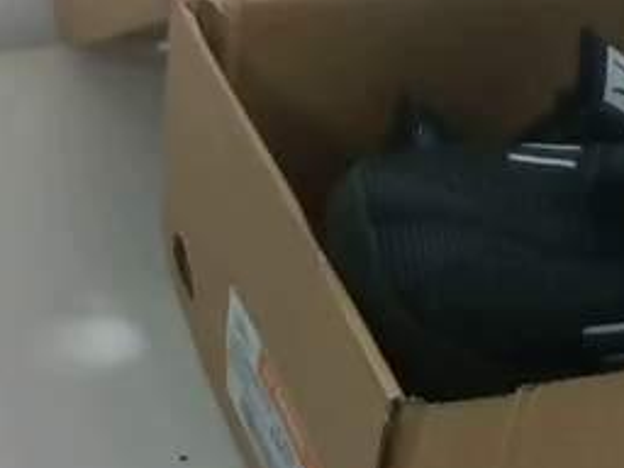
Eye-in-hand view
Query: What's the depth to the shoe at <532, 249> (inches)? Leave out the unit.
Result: 18.3
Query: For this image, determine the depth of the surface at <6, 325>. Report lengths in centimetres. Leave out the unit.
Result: 58.9
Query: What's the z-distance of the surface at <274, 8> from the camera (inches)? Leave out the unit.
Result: 21.6
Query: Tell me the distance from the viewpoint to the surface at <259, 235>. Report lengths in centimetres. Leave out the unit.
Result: 48.2
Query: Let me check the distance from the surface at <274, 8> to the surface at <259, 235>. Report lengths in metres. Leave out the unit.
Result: 0.106
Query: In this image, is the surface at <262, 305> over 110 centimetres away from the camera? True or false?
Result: false
